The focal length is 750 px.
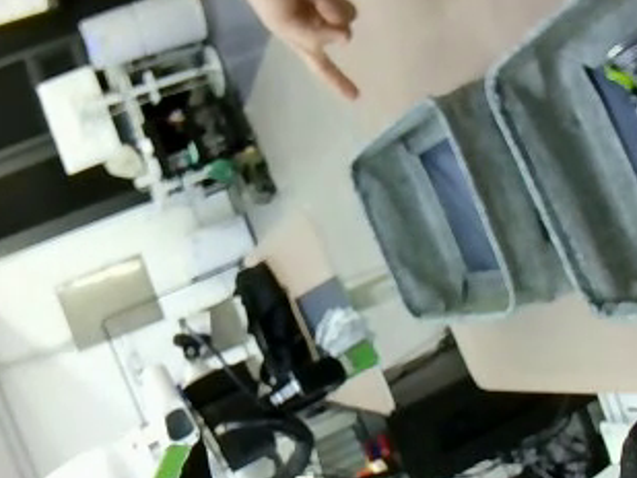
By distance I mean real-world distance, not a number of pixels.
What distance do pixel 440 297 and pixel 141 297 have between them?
19.770 feet

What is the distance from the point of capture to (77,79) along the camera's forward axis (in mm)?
5524

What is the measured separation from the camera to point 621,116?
554mm

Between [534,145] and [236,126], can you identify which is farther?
[236,126]

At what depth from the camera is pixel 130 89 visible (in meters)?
5.641

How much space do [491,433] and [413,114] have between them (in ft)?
5.002

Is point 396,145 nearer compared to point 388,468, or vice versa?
point 396,145

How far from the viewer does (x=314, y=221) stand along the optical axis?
2.002 m

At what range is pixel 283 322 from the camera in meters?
2.479

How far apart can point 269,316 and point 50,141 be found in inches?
200.15

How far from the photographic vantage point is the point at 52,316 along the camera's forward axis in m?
6.494

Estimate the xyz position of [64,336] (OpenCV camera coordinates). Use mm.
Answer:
(-2269, 864, 6476)

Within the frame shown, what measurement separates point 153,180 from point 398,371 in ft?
13.344

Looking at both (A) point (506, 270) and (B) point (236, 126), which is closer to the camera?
(A) point (506, 270)

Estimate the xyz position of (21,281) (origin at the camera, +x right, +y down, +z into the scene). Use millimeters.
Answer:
(-2697, 373, 6518)

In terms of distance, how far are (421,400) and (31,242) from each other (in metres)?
5.505

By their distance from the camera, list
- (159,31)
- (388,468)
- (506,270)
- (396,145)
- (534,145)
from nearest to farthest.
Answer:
(534,145)
(506,270)
(396,145)
(388,468)
(159,31)

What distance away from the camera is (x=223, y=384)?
2.208ft

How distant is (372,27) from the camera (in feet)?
3.015

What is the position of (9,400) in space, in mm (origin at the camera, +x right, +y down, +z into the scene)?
(-2752, 1417, 6238)

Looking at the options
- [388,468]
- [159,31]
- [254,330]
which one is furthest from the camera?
[159,31]

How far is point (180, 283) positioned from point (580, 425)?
484.7cm

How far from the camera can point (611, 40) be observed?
52.8 centimetres
